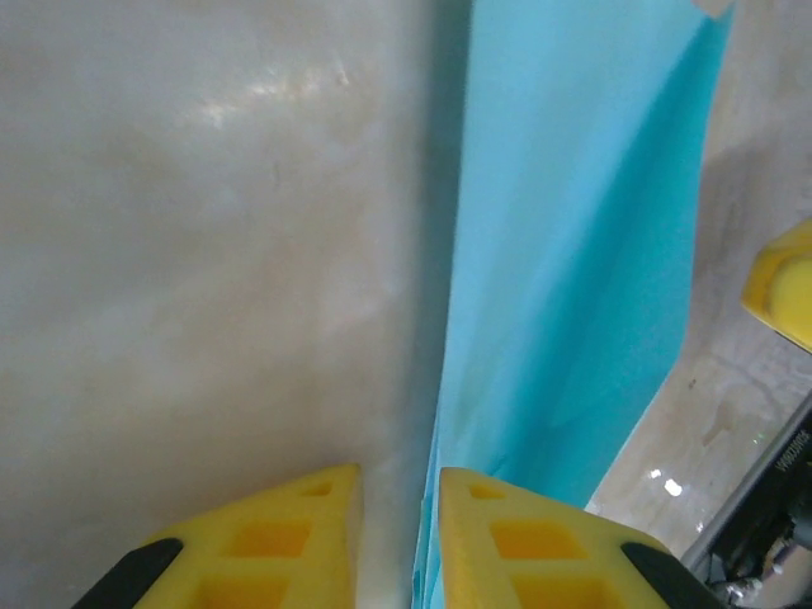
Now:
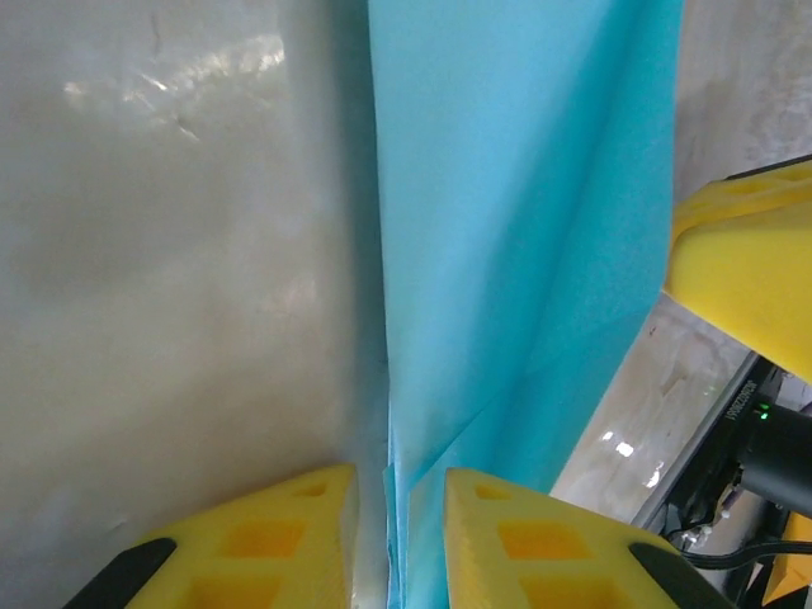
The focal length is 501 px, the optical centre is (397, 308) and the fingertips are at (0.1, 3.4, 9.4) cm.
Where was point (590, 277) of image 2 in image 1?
[615, 341]
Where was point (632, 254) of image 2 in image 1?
[652, 324]
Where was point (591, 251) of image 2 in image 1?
[617, 320]
